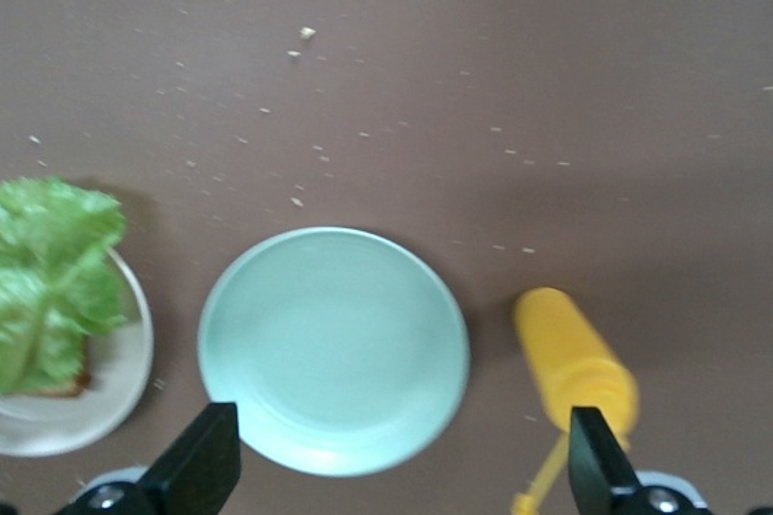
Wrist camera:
Relative to where the hand is now, is the beige plate at x=109, y=402 left or right?
Left.
Quick check: fingertips to the beige plate at x=109, y=402, along the approach axis, how far? Round it.
26 cm from the fingertips.
Estimate the left/right move needed to align the gripper with the lettuce at x=35, y=278. Round it.
Probably 27 cm to the left.
Which way should the end effector shift to line up with the yellow squeeze bottle at x=574, y=365, left or right?
Should be right.
What is the remaining forward travel for the fingers to reach the lettuce at x=35, y=278? Round it.
Close to 22 cm.
